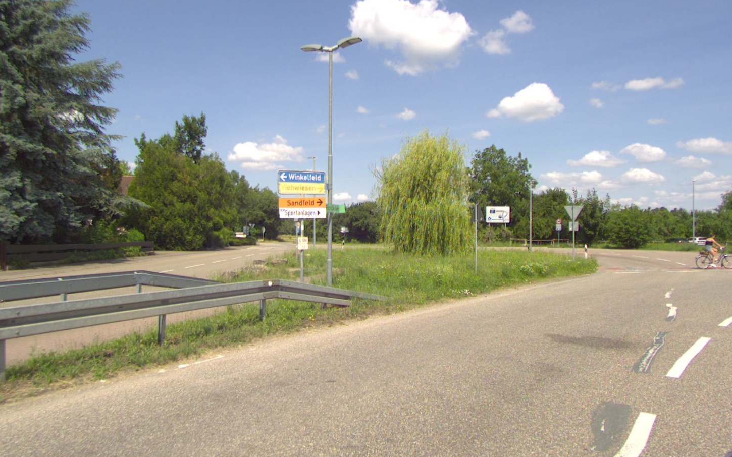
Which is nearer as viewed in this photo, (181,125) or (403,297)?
(403,297)

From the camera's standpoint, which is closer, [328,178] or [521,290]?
[328,178]

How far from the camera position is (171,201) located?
41380mm

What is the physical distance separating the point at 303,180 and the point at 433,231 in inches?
1059

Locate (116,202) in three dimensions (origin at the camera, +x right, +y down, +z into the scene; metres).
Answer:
(-15.99, -1.64, 30.67)

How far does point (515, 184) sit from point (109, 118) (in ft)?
203

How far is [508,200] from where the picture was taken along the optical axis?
8061cm

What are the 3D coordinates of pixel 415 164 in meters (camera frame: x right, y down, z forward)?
(3.49, -4.44, 36.88)

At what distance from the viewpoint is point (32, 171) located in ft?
69.5

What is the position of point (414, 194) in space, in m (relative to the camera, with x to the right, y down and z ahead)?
(3.54, -2.39, 37.93)

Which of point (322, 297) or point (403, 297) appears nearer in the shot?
point (322, 297)

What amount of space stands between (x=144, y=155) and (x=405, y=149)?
880 inches

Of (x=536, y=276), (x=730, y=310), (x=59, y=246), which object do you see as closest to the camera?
(x=730, y=310)

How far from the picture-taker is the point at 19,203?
60.1 feet

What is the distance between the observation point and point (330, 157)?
40.5 feet

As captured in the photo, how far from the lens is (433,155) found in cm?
3829

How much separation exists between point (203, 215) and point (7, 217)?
2515 centimetres

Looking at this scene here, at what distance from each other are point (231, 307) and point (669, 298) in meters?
10.8

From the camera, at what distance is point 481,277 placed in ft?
52.2

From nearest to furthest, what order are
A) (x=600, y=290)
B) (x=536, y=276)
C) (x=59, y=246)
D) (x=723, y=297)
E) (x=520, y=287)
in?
(x=723, y=297)
(x=600, y=290)
(x=520, y=287)
(x=536, y=276)
(x=59, y=246)

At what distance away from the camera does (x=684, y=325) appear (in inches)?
348

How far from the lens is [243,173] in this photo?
221 feet

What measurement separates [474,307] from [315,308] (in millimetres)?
3809
